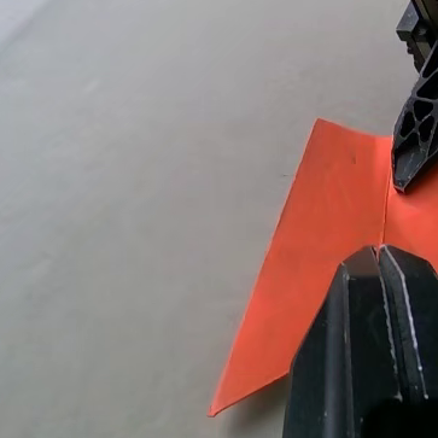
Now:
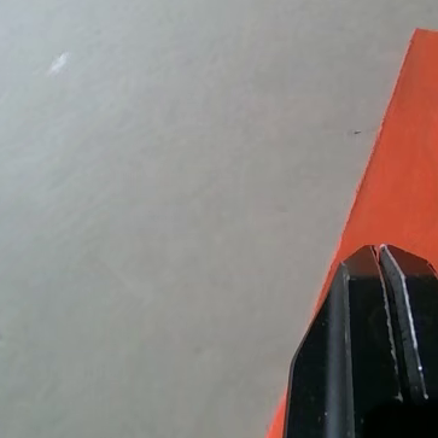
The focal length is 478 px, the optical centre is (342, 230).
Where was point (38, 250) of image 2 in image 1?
[70, 228]
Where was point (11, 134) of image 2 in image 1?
[53, 149]
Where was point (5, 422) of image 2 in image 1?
[47, 322]
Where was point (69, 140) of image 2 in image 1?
[93, 161]
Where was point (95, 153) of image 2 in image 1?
[111, 173]
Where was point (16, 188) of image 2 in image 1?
[55, 186]
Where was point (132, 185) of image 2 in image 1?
[134, 198]
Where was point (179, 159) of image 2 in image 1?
[166, 188]
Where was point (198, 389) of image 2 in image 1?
[164, 320]
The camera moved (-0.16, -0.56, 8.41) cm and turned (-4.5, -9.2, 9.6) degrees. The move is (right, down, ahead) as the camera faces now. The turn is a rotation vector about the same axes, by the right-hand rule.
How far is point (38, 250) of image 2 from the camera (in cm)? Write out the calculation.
Same point in image 1: (70, 228)
Lens distortion: too large to triangulate
Depth by eye ≈ 11.4 cm
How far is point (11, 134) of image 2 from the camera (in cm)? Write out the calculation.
Same point in image 1: (53, 149)
Lens distortion: too large to triangulate
Depth by eye ≈ 13.5 cm
